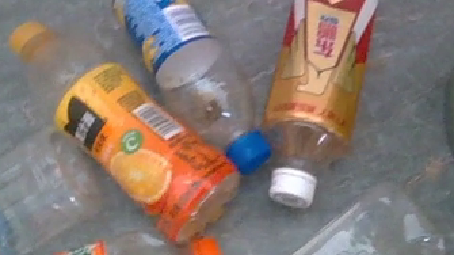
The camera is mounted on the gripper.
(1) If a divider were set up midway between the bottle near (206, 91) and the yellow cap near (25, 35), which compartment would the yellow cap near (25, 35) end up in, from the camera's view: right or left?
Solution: left
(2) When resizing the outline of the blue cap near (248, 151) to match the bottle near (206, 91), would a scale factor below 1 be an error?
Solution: yes
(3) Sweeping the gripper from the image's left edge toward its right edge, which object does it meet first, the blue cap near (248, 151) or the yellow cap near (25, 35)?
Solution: the yellow cap
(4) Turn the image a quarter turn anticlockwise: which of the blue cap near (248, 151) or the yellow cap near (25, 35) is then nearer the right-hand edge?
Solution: the blue cap
